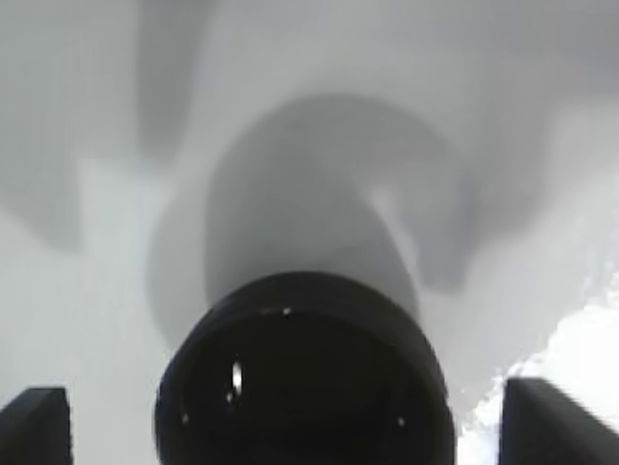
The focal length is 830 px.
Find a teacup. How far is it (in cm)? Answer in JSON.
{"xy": [305, 439], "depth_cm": 17.3}
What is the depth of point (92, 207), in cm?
17.7
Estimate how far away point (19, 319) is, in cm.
18.9
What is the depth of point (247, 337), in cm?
16.9
